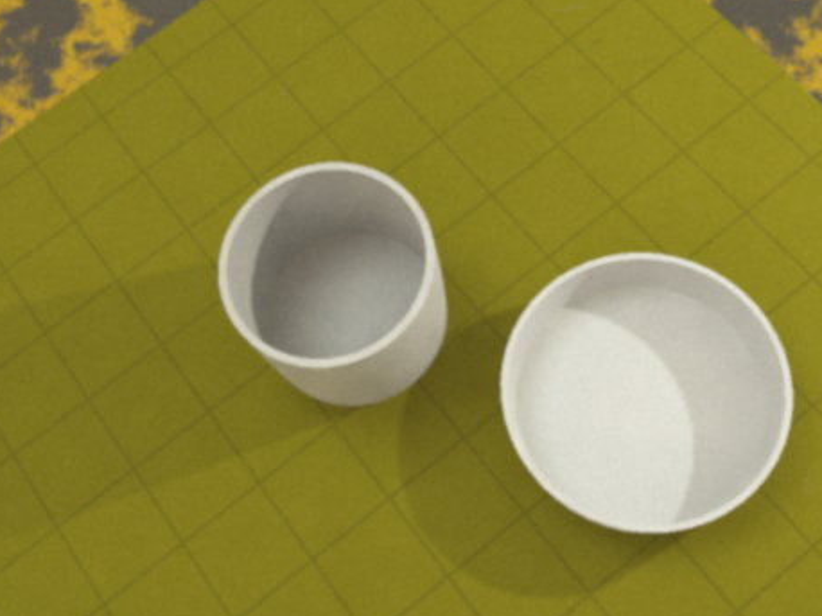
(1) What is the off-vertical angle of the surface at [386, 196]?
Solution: about 1°
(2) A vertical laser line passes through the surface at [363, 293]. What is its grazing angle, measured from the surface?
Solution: about 90°
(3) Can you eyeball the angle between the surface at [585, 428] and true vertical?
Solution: about 90°
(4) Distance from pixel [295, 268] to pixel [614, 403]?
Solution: about 16 centimetres
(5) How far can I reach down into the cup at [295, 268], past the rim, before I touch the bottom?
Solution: about 7 centimetres
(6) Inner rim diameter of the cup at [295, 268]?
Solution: about 8 centimetres
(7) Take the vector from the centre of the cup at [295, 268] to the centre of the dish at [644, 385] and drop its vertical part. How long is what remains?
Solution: about 14 centimetres
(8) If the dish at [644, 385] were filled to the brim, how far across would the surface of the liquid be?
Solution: about 12 centimetres
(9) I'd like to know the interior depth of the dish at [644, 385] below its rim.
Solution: about 3 centimetres
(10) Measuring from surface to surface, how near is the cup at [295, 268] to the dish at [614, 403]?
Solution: about 3 centimetres
